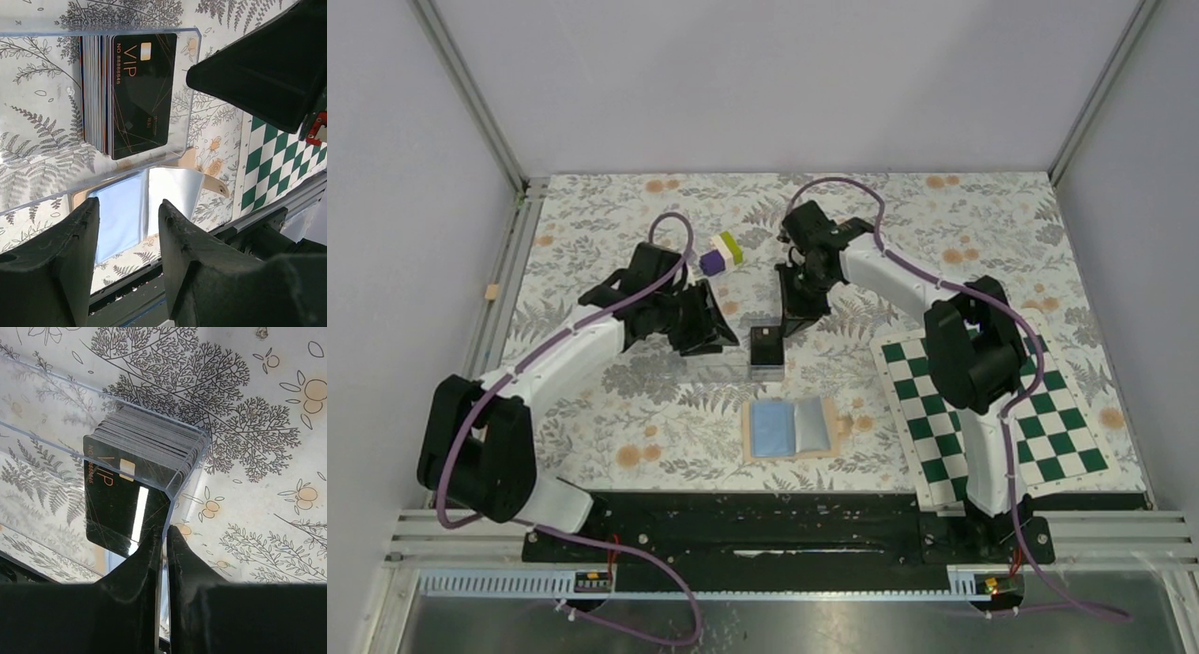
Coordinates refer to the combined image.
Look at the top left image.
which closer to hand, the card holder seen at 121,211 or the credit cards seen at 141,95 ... credit cards
